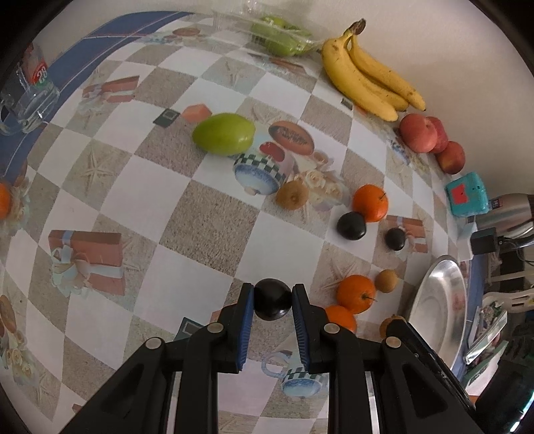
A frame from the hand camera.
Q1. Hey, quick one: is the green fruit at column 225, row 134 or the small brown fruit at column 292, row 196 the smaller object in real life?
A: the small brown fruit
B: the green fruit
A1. A

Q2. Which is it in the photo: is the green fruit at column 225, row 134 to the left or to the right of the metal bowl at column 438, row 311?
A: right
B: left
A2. B

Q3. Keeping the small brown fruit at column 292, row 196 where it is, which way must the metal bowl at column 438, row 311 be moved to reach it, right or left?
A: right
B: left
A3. B

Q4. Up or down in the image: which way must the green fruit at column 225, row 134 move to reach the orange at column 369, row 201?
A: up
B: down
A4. B

